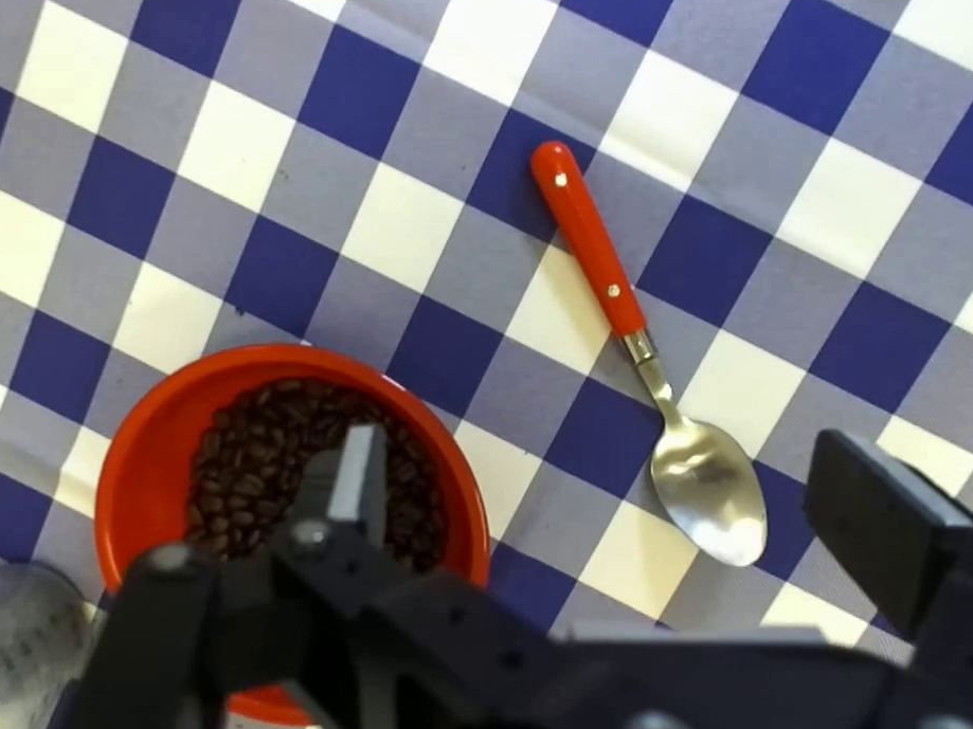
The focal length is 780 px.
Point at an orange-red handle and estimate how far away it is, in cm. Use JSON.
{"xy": [557, 172], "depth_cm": 31.2}
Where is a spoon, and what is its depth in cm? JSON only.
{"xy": [707, 487], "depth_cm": 33.7}
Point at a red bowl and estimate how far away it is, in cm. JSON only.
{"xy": [143, 481], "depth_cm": 32.8}
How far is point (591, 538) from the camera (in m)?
0.353
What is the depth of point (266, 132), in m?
0.339
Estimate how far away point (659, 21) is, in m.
0.310
